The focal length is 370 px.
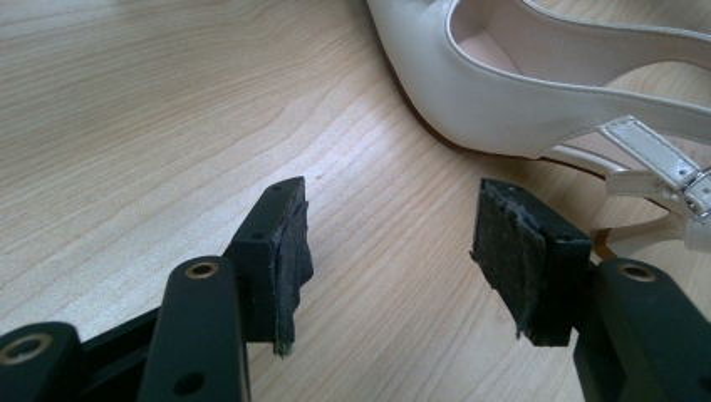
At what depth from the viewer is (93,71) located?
141 millimetres

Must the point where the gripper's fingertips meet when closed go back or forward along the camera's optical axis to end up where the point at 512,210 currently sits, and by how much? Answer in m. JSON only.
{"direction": "back", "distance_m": 0.026}

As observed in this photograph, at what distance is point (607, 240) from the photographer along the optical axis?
181mm

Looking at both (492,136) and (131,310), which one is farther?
(492,136)

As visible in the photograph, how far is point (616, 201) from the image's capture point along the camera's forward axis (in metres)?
0.205

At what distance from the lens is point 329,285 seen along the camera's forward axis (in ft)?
0.448

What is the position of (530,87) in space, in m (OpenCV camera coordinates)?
(0.067, -0.043, 0.138)

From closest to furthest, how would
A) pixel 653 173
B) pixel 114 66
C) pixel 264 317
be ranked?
pixel 264 317 < pixel 653 173 < pixel 114 66

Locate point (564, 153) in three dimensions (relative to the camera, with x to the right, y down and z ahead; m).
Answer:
(0.085, -0.020, 0.147)

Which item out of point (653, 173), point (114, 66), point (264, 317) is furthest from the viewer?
point (114, 66)

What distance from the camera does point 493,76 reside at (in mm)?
146

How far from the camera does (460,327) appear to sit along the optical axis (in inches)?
5.76

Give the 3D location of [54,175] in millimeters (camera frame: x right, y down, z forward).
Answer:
(-102, -9, 122)

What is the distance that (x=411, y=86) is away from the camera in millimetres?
173

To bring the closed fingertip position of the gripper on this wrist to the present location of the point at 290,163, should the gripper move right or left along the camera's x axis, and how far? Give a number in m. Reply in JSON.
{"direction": "left", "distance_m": 0.037}

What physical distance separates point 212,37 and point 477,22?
5.54 inches

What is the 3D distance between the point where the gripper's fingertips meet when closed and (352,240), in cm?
3.9

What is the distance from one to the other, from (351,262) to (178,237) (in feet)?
0.208

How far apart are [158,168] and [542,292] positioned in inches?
5.11

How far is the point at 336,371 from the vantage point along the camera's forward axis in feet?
0.412

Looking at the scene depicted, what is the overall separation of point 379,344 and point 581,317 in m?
0.076

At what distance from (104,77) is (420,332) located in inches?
6.21

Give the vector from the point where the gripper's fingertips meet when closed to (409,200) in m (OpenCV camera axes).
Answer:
(0.014, -0.002, 0.051)

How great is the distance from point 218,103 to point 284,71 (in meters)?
0.035

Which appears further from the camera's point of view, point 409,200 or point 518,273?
point 409,200

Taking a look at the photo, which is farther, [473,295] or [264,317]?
[473,295]

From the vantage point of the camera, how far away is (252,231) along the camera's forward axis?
75 mm
